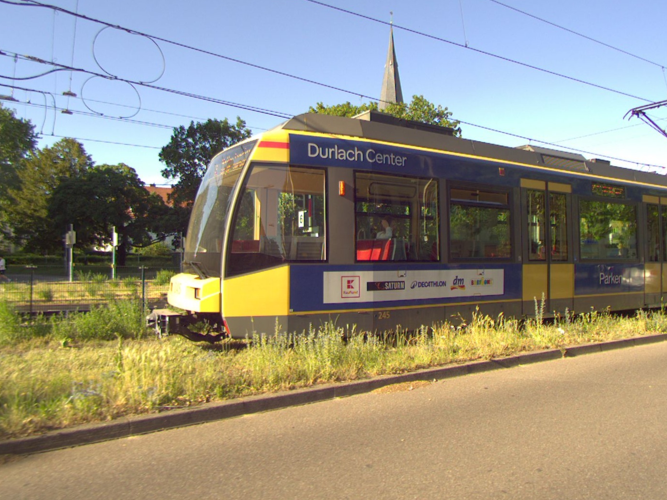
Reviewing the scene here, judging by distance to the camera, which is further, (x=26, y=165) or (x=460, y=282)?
(x=26, y=165)

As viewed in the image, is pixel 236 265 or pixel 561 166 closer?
pixel 236 265

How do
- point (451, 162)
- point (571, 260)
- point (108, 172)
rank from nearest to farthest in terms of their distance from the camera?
point (451, 162)
point (571, 260)
point (108, 172)

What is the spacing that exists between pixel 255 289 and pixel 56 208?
41748 millimetres

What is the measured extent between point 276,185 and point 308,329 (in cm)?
321

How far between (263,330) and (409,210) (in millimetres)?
2802

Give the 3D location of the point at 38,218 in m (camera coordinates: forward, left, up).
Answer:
(50.12, 32.30, 3.32)

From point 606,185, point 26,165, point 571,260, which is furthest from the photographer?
point 26,165

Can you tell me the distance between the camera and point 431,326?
7308mm

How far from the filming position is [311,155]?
248 inches

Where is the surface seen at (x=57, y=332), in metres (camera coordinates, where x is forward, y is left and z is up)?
(7.17, 4.31, -1.25)

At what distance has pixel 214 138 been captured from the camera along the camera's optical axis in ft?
19.2

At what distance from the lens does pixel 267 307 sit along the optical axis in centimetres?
600

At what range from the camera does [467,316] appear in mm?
7833

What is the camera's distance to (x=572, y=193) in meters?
9.48

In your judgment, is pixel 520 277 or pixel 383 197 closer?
pixel 520 277

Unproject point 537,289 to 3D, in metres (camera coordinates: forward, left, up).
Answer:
(8.91, -3.73, -0.69)

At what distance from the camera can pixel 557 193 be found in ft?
30.4

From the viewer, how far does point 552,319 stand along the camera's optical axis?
9441 mm

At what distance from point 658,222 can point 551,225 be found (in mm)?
4182

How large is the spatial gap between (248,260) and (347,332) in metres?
1.69

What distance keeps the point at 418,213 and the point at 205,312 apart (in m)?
3.48

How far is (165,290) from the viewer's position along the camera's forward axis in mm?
5625
